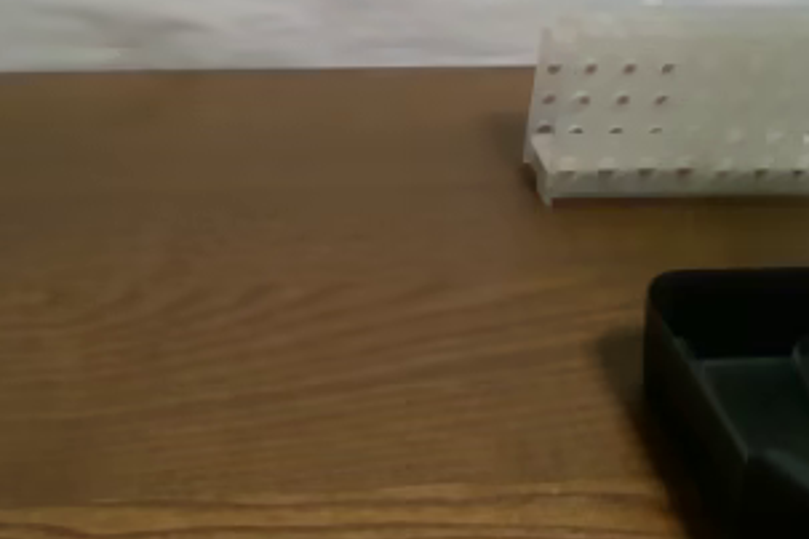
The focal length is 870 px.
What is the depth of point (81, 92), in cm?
60.7
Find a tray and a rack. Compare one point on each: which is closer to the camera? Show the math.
Tray: at (695, 409), depth ~ 30.8 cm
Rack: at (708, 102), depth ~ 45.7 cm
Compare the depths: 30.8 < 45.7
Closer: tray
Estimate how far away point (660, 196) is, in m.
0.48
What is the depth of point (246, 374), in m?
0.36
